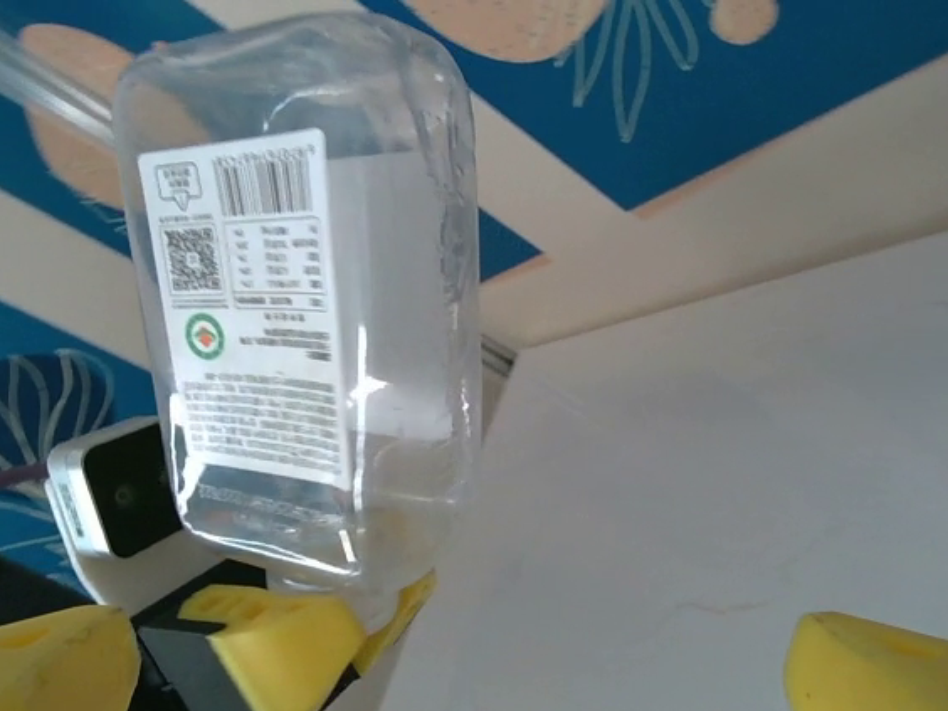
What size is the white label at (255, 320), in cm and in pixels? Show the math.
True size ≈ 8.2 cm
Edge pixels: (230, 143), (278, 474)
Apparent size = sqrt((278 - 230)^2 + (474 - 143)^2) = 334 px
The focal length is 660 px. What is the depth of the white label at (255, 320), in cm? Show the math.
Depth = focal length * true size / apparent size = 660 * 8.2 / 334 = 16.2 cm
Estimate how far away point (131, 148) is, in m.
0.168
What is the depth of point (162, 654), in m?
0.199
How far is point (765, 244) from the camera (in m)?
0.545
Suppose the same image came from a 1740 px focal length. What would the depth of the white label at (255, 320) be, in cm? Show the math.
Depth = focal length * true size / apparent size = 1740 * 8.2 / 334 = 42.7 cm
